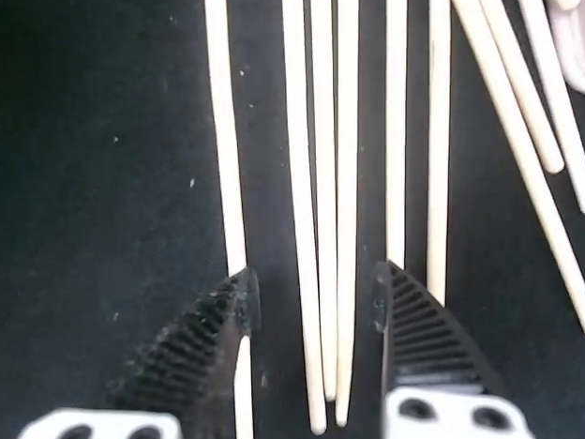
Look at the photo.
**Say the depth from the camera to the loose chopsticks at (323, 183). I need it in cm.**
around 13.3 cm

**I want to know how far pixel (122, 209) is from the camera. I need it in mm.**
around 125 mm

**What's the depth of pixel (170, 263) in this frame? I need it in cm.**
around 13.2 cm

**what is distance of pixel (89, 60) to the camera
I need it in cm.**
around 11.3 cm

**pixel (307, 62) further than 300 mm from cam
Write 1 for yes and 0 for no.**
0

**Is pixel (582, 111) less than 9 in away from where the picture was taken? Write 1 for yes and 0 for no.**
1

